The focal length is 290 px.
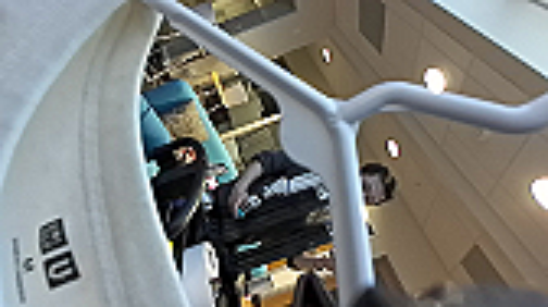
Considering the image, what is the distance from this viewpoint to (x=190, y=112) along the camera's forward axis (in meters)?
1.847
